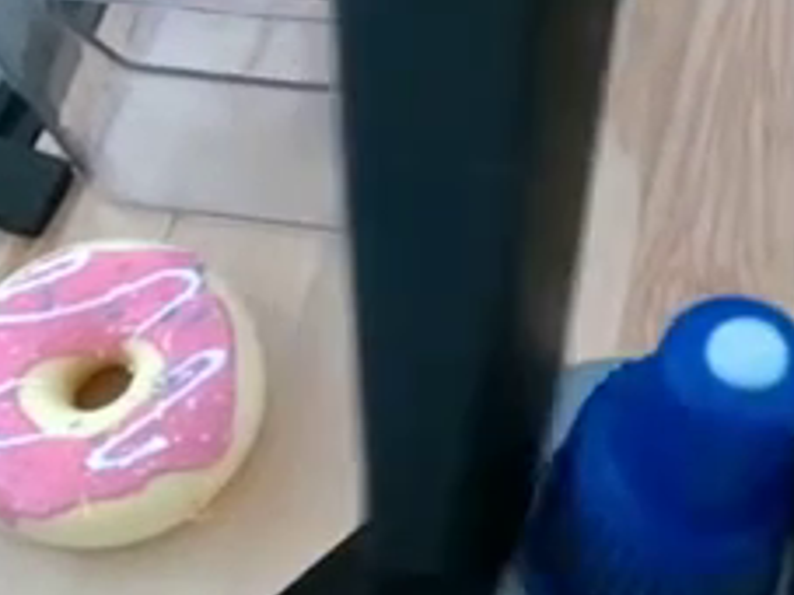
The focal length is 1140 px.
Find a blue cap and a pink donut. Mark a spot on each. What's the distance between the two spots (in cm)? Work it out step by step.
Blue cap: at (659, 526), depth ≈ 6.5 cm
Pink donut: at (92, 474), depth ≈ 26.7 cm
Gap across the image ≈ 10.1 cm
Depth gap = 26.7 - 6.5 = 20.2 cm
Straight-line distance = √(gap across the image² + depth gap²) = √(10.1² + 20.2²) = 22.6 cm
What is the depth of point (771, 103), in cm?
34.6
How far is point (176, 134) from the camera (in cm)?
29.7
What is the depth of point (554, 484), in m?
0.071
